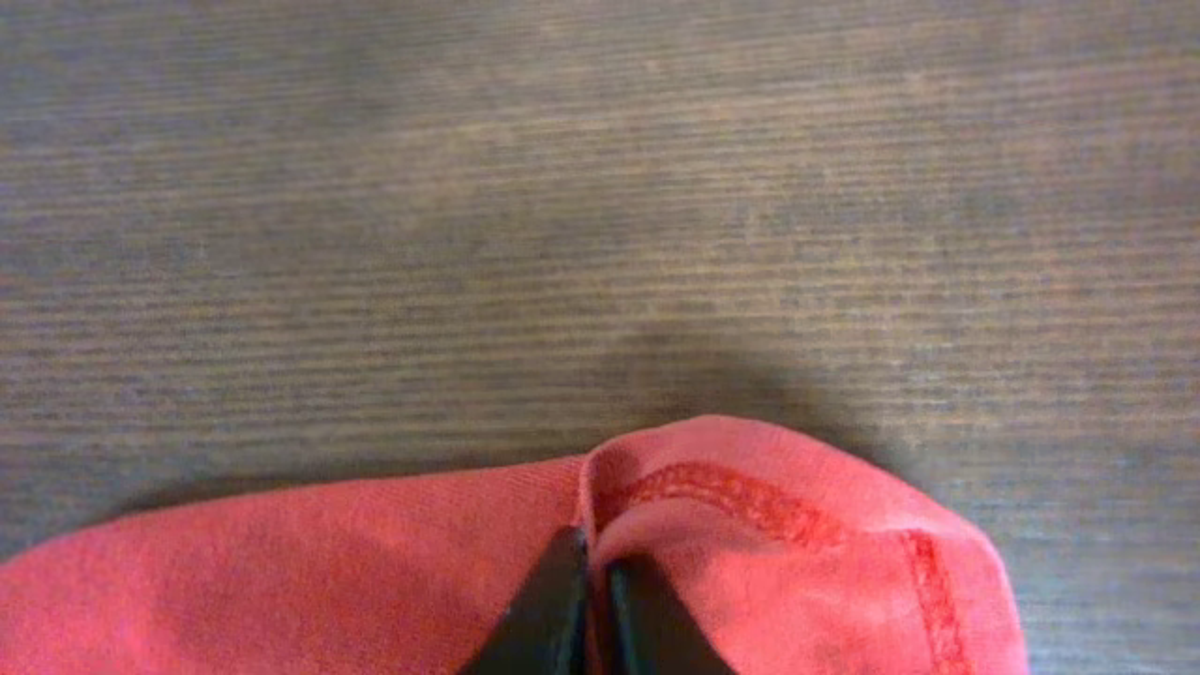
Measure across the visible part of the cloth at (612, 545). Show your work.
True size ≈ 15.8 cm
Edge pixels: (44, 545), (989, 545)
Size in pixels = 989 − 44 = 945 px
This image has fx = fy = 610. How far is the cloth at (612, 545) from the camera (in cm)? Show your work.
Depth = focal length × true size / size in pixels = 610 × 15.8 / 945 = 10.2 cm
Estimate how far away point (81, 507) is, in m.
0.11
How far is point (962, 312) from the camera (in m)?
0.11
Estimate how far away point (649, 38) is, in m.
0.12
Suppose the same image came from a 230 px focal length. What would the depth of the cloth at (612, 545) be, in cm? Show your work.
Depth = focal length × true size / size in pixels = 230 × 15.8 / 945 = 3.8 cm
